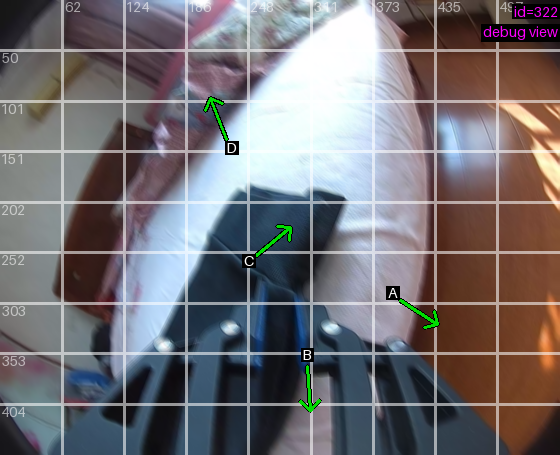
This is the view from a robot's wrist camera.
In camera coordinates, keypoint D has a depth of 41.6 cm.
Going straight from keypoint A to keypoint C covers 58.6 cm.
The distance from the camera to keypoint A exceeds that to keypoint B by 32.6 cm.
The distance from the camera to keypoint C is 13.5 cm.
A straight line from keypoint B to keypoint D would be 57.1 cm long.
